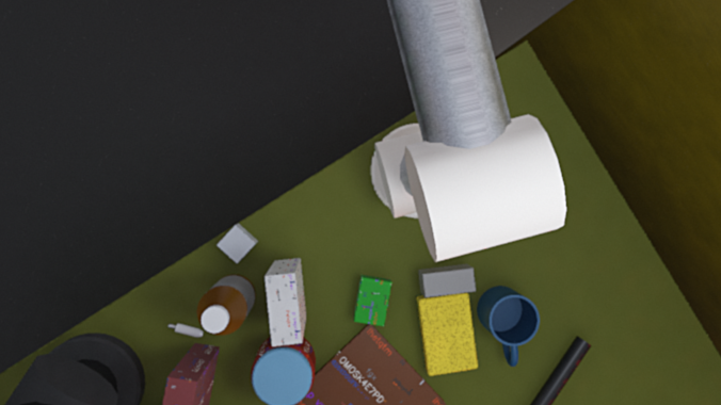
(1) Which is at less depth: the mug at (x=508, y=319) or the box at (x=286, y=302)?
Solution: Looking at the mug at (x=508, y=319) and the box at (x=286, y=302), what sits nearer the lens is the box.
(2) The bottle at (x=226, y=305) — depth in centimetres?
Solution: The distance from the camera to the bottle at (x=226, y=305) comes out to 92.7cm.
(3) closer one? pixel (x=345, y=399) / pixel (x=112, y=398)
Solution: Between pixel (x=112, y=398) and pixel (x=345, y=399), the nearer to the camera turns out to be pixel (x=112, y=398).
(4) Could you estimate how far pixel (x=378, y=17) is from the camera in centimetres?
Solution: Pixel (x=378, y=17) has a depth from the camera of 171.7cm.
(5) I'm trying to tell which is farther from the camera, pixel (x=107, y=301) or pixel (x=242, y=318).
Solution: Between pixel (x=107, y=301) and pixel (x=242, y=318), the greater distance from the camera belongs to pixel (x=107, y=301).
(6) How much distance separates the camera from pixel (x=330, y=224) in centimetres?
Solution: The camera sees pixel (x=330, y=224) at a depth of 108.9cm.
